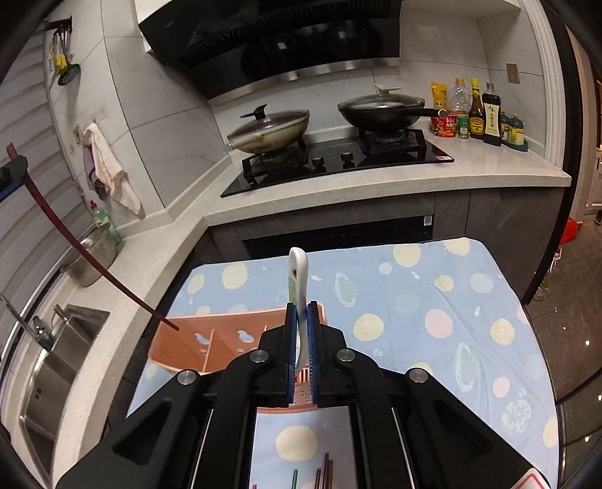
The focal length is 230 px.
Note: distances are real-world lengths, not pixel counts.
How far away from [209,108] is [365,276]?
108.6 cm

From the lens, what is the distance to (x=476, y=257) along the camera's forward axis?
35.0cm

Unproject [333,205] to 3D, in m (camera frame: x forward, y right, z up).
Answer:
(0.601, 0.082, 0.125)

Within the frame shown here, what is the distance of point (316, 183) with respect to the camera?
2.022 feet

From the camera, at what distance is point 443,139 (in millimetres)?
742

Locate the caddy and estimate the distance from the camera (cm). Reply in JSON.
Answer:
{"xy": [203, 339], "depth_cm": 24.5}

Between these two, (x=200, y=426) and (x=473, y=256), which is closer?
(x=200, y=426)

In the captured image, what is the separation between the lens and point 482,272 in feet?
1.07

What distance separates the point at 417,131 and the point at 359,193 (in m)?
0.36

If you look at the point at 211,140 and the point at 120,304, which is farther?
the point at 211,140

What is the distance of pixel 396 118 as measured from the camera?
1.974 feet

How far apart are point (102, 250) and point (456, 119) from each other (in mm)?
1424

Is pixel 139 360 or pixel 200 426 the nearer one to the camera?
pixel 200 426

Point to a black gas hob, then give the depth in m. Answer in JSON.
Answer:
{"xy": [339, 162], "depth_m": 0.690}

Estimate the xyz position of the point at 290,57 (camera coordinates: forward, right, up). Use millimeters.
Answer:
(695, -49, 786)

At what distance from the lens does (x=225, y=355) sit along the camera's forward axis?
0.24m

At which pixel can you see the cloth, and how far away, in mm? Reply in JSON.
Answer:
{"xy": [433, 320], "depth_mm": 291}

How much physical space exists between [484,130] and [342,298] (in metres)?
0.94

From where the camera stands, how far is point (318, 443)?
0.678ft

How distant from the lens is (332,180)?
1.997 feet

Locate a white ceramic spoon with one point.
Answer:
(299, 271)
